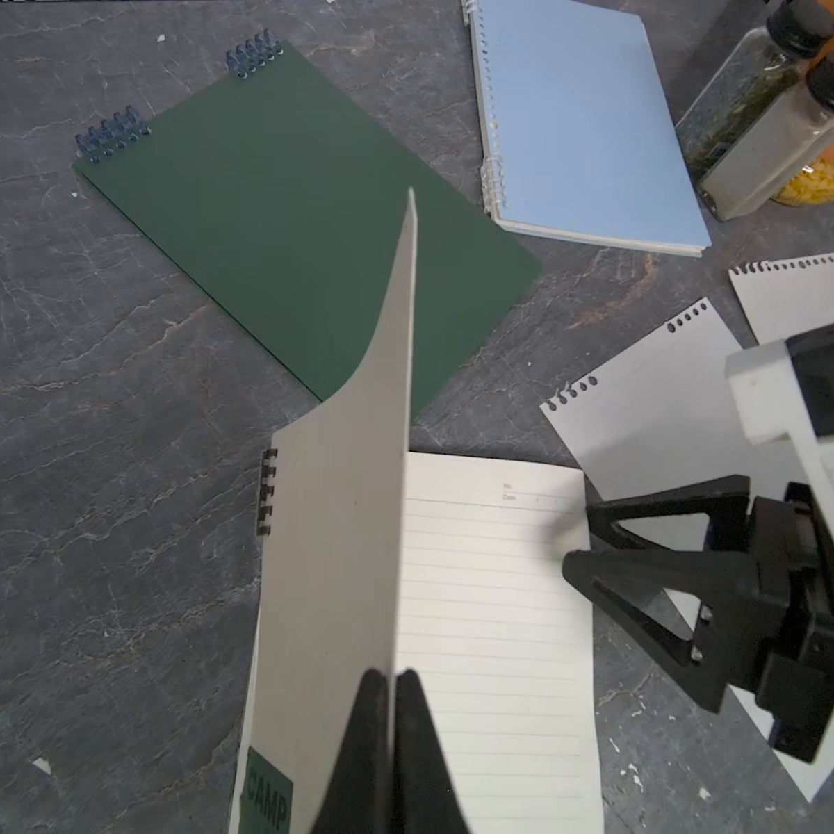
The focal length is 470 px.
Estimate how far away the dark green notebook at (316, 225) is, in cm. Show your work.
Real span ≈ 26.2 cm
Edge pixels: (182, 102), (463, 361)
Span in the image = √((463 − 182)² + (361 − 102)²) = 382 px
Distance = focal length × real span ÷ span in the image = 470 × 26.2 ÷ 382 = 32.2 cm
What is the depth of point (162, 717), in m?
0.216
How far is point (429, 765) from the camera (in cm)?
6.8
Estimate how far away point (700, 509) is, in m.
0.237
